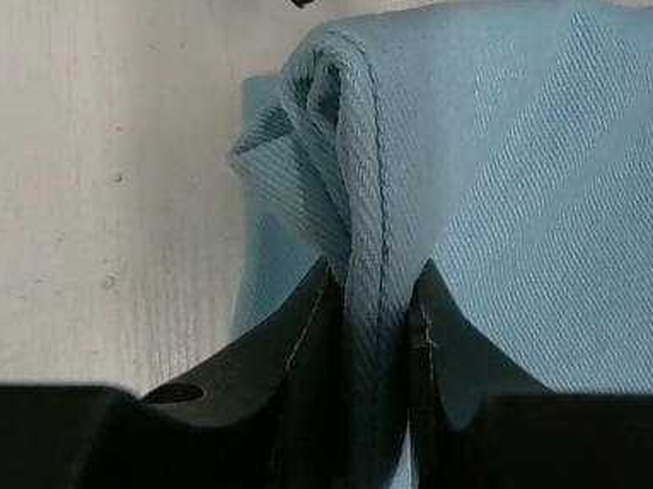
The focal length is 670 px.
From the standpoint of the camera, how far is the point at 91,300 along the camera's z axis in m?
0.232

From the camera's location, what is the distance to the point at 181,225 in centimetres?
23.1

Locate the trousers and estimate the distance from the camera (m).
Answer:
[628,224], 0.203 m

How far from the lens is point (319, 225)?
13.1 cm

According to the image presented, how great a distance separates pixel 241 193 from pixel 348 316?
0.399ft

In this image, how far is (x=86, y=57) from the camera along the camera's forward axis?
0.769ft

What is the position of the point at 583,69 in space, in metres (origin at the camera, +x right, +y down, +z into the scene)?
(0.074, -0.051, 0.184)

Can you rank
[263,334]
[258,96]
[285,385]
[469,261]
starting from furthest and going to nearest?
1. [258,96]
2. [469,261]
3. [263,334]
4. [285,385]

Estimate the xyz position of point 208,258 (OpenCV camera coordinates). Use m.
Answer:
(-0.039, 0.004, 0.230)

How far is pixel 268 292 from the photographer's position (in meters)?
0.220

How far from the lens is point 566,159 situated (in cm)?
19.2

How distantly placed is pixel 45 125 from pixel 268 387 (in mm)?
187

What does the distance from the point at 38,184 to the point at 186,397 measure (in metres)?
0.181

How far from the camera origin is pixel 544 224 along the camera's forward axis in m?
0.198

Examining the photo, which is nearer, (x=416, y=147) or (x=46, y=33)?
(x=416, y=147)

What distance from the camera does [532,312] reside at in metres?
0.201

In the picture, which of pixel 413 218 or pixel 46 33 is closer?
pixel 413 218

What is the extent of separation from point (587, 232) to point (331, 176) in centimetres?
11.0
